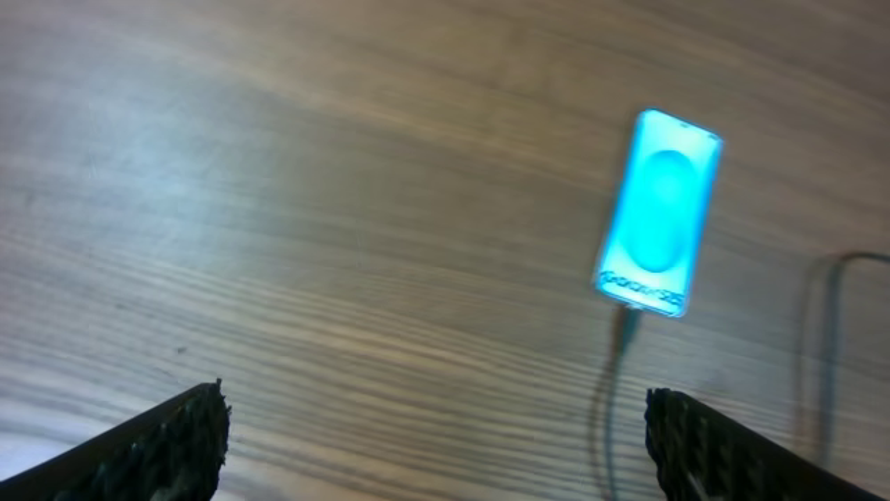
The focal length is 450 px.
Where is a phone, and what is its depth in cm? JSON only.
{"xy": [644, 273], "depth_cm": 33.2}
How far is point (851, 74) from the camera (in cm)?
38.9
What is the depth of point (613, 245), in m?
0.33
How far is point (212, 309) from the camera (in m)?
0.28
